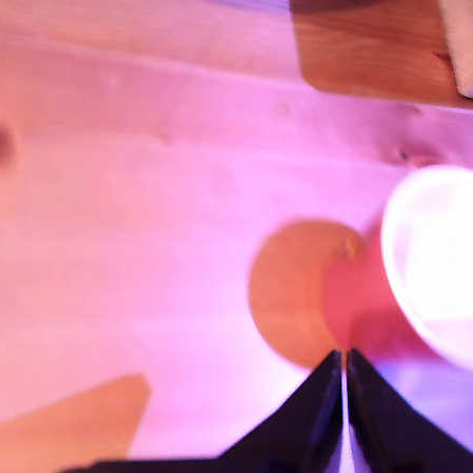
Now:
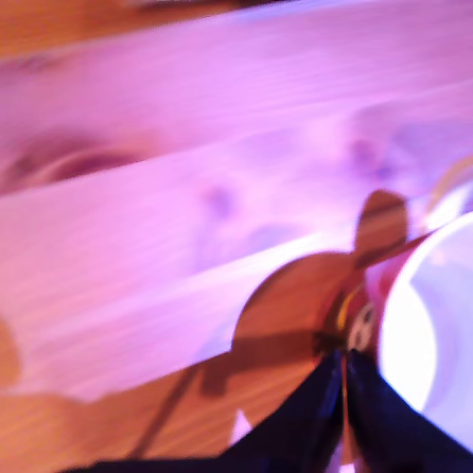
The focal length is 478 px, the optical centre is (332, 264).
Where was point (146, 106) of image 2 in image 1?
[458, 145]
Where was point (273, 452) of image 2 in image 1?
on the gripper
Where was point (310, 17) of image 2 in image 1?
out of view
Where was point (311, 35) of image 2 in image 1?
out of view
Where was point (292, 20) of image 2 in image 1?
out of view
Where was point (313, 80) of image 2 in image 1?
out of view
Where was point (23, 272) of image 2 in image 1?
hidden
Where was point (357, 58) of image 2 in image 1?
out of view
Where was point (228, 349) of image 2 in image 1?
out of view
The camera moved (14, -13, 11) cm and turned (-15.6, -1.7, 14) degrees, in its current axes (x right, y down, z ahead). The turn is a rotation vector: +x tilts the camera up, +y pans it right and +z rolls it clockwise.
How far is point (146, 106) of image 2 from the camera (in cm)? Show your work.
Same point in image 1: (458, 145)
Lens distortion: small
Corrected for the turn = (458, 145) rotated by (15.6, 1.7, -14) degrees = (436, -42)
Shift in x = 436 - 146 = 290 px
Pixels from centre = 436 - 332 = 104 px
Depth = (focal length * move right - pixels from centre * move ahead) / shift = (478 * 14 - 104 * 11) / 290 = (6692 - 1144) / 290 = 5548 / 290 = 19.1 cm
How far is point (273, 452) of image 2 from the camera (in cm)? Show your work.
Same point in image 1: it moves with the camera, so can't triangulate
Depth ≈ 8.0 cm
